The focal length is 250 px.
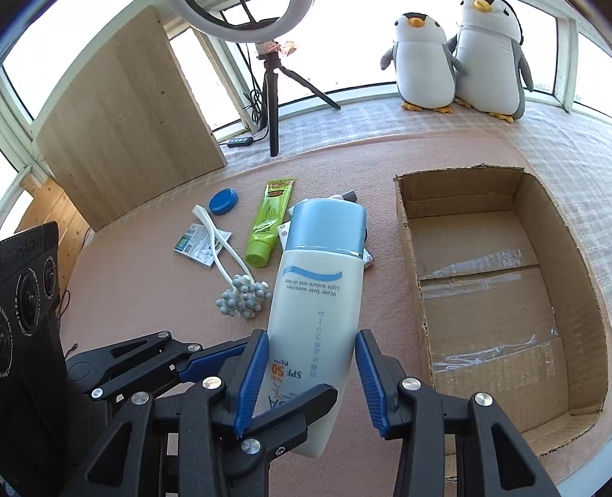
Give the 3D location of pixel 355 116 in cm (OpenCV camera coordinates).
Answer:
(9.7, -26.6, 44.3)

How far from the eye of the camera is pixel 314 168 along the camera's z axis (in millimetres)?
371

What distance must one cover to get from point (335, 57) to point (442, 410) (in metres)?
0.602

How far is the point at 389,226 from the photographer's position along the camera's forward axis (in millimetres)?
272

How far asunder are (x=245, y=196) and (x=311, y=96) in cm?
31.6

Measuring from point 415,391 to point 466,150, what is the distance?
1.248 ft

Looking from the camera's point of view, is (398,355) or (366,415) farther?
(398,355)

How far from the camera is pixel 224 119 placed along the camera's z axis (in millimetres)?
543

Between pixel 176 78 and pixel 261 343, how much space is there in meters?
0.480

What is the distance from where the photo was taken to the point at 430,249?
0.236 m

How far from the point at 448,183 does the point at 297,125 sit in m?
0.365

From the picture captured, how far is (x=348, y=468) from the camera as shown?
0.481 ft

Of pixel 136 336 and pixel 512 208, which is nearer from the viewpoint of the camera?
pixel 512 208

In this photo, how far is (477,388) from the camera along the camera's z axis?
0.483ft

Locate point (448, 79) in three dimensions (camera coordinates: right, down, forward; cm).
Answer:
(26.1, -32.7, 33.2)

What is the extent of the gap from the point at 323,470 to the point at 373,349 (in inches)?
6.24

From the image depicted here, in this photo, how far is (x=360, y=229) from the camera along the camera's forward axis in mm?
128

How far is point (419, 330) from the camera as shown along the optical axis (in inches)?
6.69

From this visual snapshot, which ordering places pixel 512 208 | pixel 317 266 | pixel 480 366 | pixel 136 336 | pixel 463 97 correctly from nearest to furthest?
1. pixel 317 266
2. pixel 480 366
3. pixel 512 208
4. pixel 136 336
5. pixel 463 97

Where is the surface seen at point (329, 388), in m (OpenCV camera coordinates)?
(0.010, 0.060, 0.095)

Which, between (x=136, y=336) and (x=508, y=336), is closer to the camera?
(x=508, y=336)

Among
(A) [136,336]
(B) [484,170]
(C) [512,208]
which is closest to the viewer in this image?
(B) [484,170]

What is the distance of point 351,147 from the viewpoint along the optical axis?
378mm
